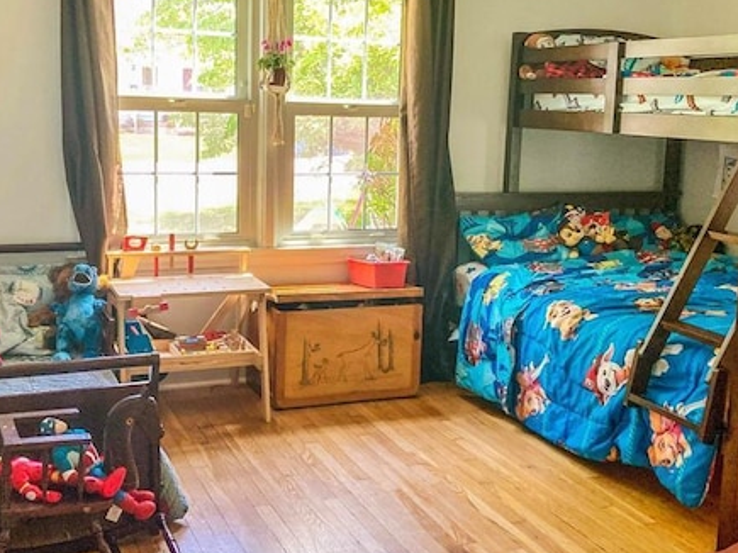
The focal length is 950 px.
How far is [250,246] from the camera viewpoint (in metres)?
4.26

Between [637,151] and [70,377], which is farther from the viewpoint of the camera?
[637,151]

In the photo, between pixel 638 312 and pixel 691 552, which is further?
pixel 638 312

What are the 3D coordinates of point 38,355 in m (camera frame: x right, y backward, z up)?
(-1.17, -3.34, -0.28)

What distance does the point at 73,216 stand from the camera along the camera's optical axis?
152 inches

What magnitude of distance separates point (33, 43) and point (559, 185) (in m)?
2.63

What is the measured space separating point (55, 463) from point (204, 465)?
0.97 m

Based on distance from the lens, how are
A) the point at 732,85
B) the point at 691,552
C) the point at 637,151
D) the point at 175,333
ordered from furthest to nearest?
the point at 637,151, the point at 175,333, the point at 732,85, the point at 691,552

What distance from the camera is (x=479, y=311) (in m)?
4.22

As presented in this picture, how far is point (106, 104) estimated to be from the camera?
3.73 meters

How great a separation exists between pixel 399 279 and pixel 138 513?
1.95 meters

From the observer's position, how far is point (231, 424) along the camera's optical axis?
3.81 metres

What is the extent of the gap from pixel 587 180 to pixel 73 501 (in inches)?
131

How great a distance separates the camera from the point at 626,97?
395cm

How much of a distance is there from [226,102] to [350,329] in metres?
1.13

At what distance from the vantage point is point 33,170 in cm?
380

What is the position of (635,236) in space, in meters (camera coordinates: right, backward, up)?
(1.32, -4.77, 0.20)

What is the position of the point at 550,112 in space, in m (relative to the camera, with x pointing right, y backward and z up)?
(0.83, -4.38, 0.75)

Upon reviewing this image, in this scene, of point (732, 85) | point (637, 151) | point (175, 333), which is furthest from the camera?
point (637, 151)

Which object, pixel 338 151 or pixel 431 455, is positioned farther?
pixel 338 151

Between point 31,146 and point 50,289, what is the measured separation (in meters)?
0.62

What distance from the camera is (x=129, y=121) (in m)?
3.98

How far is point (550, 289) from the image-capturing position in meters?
3.93
